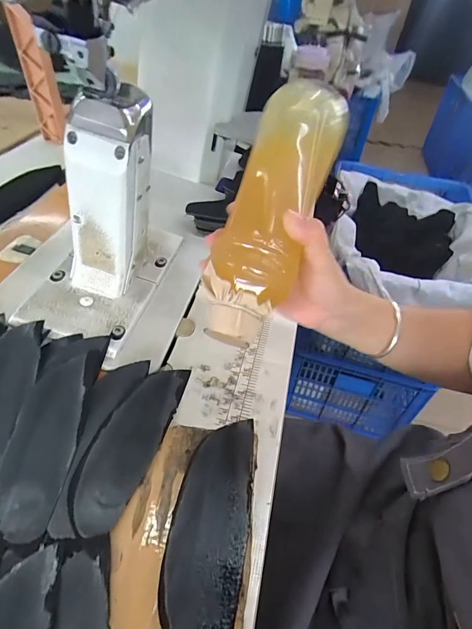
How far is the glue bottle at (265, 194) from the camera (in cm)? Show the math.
Opposite edges: (315, 82), (228, 343)
True size: about 21.4 cm
Size in the image = sqrt((315 - 228)^2 + (343 - 82)^2) = 275 px
Focal length: about 360 px
Distance = focal length * true size / size in the image = 360 * 21.4 / 275 = 28.0 cm
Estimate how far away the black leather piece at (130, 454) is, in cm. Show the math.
Opposite edges: (171, 370), (76, 533)
True size: about 14.5 cm
Size in the image = sqrt((171 - 76)^2 + (533 - 370)^2) = 189 px
Distance = focal length * true size / size in the image = 360 * 14.5 / 189 = 27.6 cm
